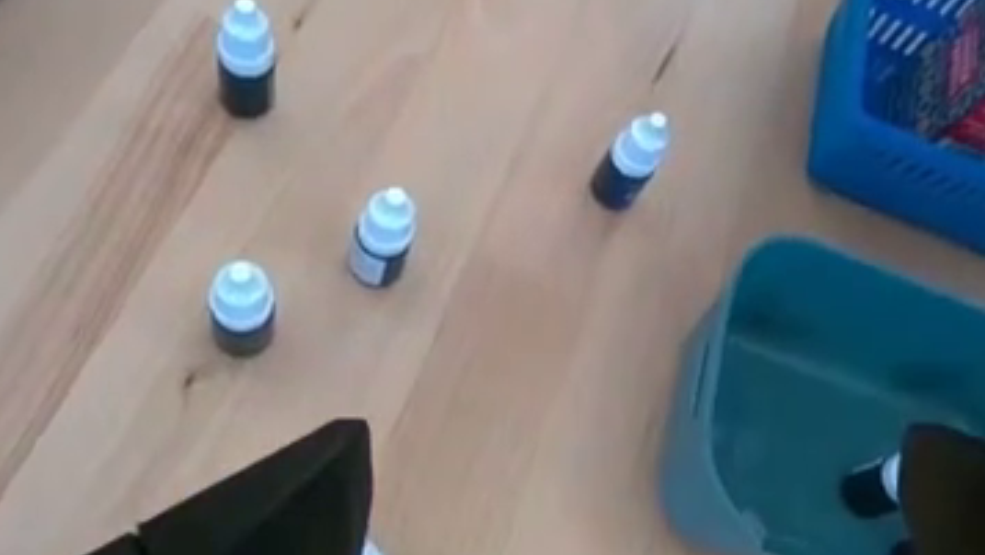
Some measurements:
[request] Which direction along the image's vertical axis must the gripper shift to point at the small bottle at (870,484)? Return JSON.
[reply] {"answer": "down"}
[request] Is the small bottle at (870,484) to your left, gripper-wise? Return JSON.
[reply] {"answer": false}
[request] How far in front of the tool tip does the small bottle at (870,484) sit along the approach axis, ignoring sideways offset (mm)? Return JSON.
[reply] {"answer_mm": 182}
